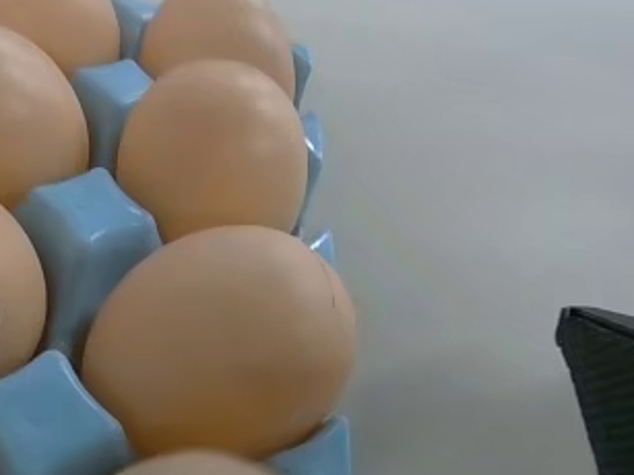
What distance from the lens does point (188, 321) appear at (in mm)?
121

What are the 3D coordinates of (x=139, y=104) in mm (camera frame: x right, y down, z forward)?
(-36, -27, 165)

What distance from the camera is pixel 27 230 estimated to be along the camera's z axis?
0.143 m

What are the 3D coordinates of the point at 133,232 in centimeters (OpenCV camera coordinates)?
(-3.3, -0.1, 14.5)

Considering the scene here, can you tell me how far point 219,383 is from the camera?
118mm

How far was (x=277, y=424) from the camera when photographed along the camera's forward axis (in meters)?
0.121

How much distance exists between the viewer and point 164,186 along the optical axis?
155 mm

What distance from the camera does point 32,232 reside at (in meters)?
0.142

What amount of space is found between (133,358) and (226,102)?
0.195 feet

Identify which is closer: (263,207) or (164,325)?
(164,325)

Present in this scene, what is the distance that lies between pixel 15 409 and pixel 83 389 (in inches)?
0.42

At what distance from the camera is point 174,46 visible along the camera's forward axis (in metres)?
0.193

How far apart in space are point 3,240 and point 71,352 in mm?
25

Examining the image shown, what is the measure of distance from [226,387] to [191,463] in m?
0.015

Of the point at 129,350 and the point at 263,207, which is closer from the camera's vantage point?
the point at 129,350

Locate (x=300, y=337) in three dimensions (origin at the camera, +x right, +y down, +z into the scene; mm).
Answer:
(-3, 15, 122)

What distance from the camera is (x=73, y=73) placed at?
0.602 ft

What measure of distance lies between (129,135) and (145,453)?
0.067 meters

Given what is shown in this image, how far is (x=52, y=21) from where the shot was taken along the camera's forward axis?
188 millimetres
